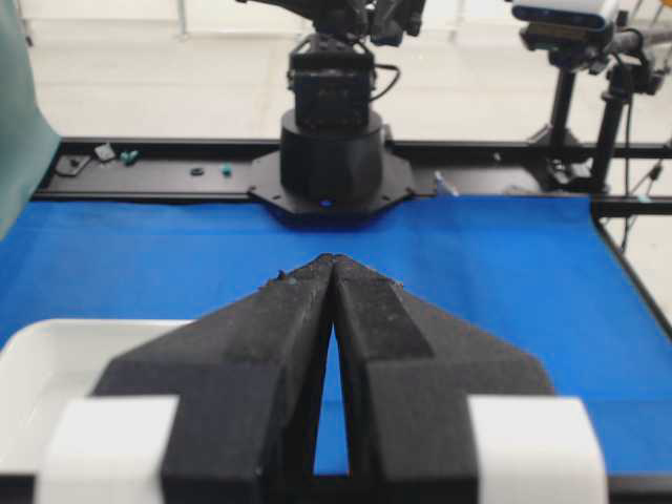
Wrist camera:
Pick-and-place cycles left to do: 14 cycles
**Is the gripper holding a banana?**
No, it isn't.

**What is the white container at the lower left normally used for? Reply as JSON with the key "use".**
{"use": "holding things"}

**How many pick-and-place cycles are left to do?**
14 cycles

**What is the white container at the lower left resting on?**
The white container is on the blue surface.

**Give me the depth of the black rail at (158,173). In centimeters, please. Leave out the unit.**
89.3

